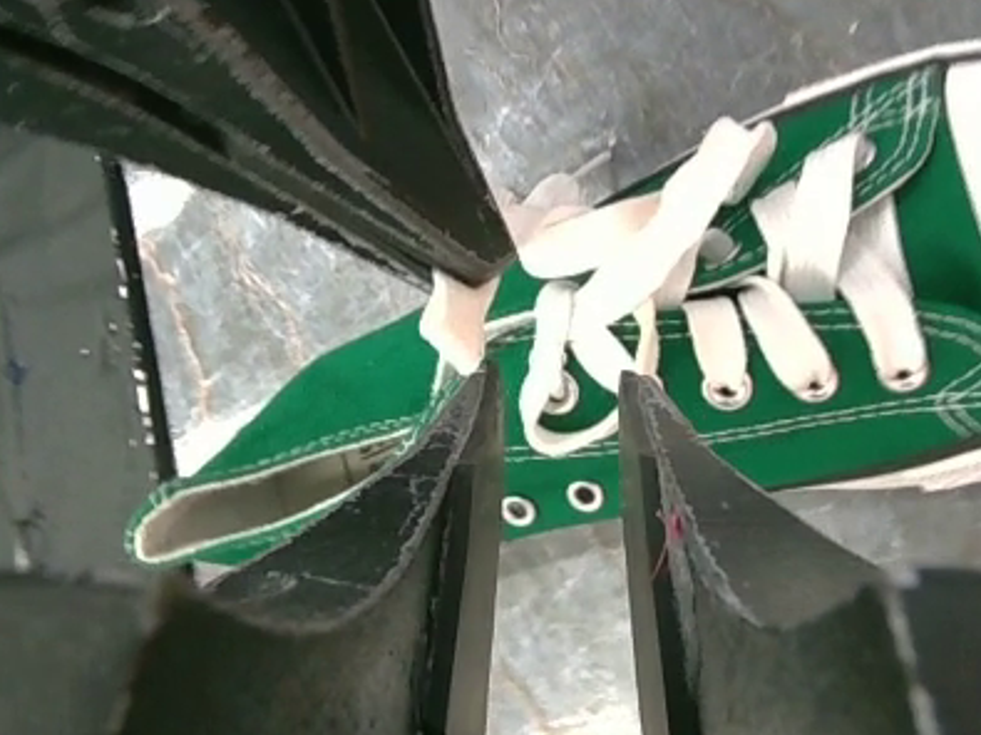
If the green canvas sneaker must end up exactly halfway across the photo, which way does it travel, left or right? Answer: Left
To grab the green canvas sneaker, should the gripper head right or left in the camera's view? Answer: Right
